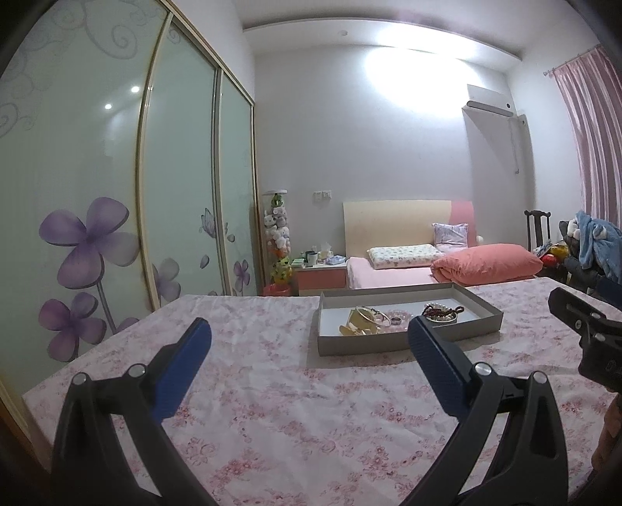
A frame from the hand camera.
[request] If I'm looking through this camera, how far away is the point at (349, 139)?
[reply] It's about 227.1 cm away.
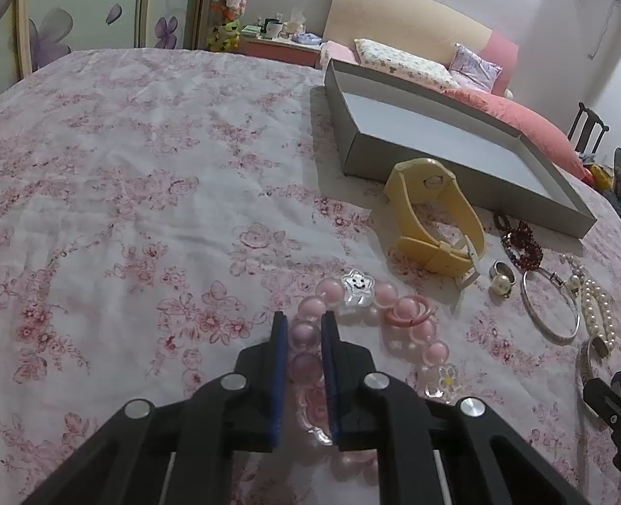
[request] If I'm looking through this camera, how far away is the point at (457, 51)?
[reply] It's about 172.3 cm away.
